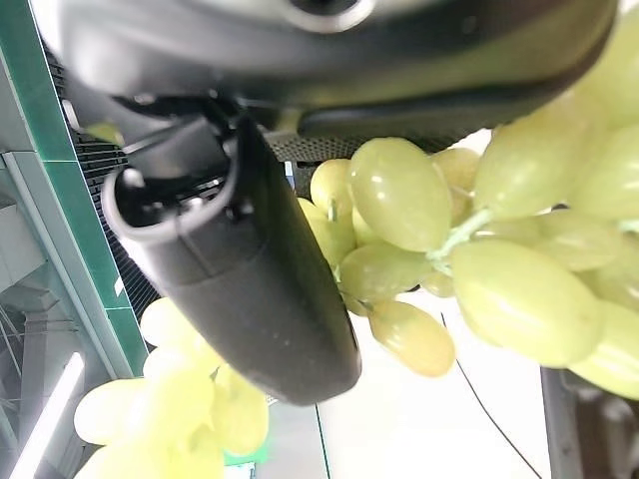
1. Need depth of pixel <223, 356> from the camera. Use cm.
7.0 cm
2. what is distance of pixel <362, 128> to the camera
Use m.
0.065 m
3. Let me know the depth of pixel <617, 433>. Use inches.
3.9 in
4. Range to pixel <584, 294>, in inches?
2.5 in
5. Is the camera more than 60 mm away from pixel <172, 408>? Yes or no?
yes
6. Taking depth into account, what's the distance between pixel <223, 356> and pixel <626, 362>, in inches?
3.8 in
